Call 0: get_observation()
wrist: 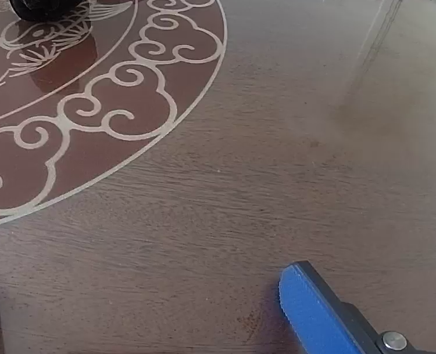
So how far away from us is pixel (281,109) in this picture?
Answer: The camera is 17.1 cm from pixel (281,109).
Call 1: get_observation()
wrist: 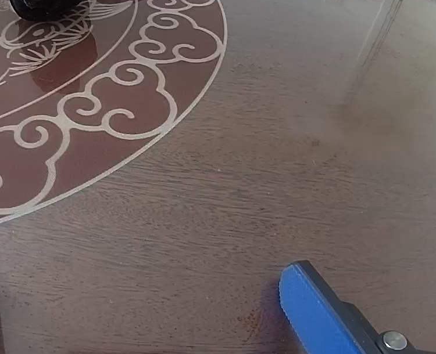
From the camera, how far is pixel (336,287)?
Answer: I'd estimate 12.7 cm.
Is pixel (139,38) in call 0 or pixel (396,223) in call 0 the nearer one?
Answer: That would be pixel (396,223) in call 0.
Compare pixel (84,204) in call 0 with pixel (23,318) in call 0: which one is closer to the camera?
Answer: That would be pixel (23,318) in call 0.
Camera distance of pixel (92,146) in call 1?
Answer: Close to 13.7 cm.
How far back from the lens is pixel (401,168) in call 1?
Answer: Roughly 16.8 cm from the viewpoint.
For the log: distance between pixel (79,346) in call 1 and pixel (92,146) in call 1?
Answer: Approximately 7.8 cm.
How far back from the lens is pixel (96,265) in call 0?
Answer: I'd say 11.2 cm.
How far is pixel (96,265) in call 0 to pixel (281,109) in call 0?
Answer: roughly 11.1 cm
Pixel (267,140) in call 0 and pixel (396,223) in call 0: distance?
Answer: Around 7.2 cm.
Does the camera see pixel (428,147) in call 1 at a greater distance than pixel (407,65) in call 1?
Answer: Nope
